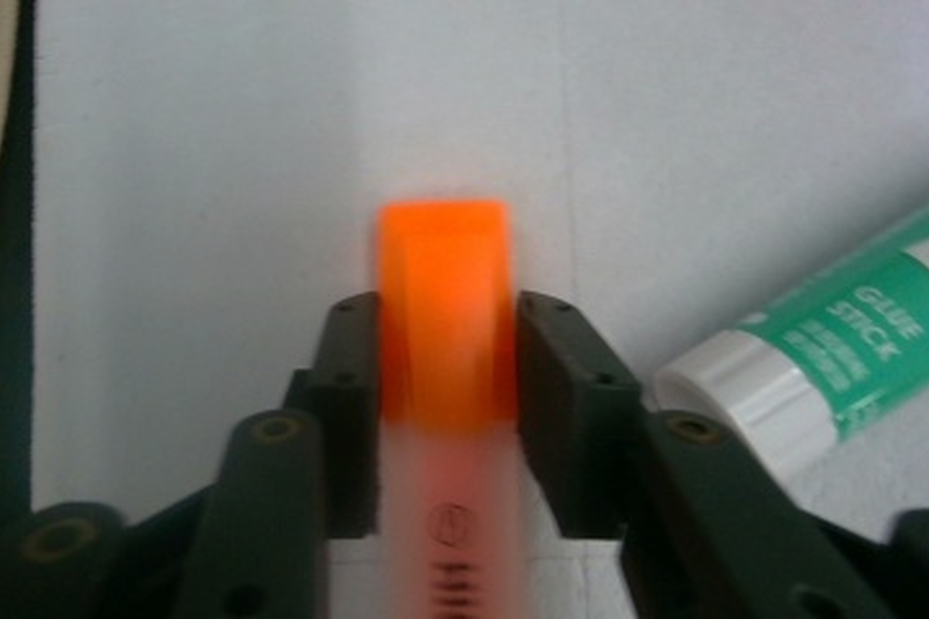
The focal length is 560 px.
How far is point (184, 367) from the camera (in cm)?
11.2
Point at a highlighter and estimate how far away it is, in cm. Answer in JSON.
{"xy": [450, 460], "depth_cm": 9.1}
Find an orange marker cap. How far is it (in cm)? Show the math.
Pixel: (447, 295)
Endpoints: (443, 201), (449, 431)
Apparent span = sqrt((449 - 443)**2 + (431 - 201)**2) = 230 px
Physical span ~ 3.6 cm
Distance from the camera = focal length * physical span / apparent span = 560 * 3.6 / 230 = 8.8 cm
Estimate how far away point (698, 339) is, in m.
0.112
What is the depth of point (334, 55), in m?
0.114
